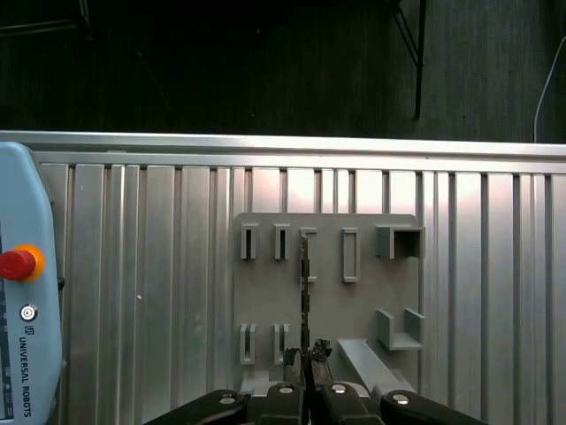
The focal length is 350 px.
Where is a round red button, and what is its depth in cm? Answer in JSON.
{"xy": [19, 263], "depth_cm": 32.7}
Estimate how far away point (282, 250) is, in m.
0.38
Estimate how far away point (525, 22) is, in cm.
129.9
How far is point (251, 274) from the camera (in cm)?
38.9
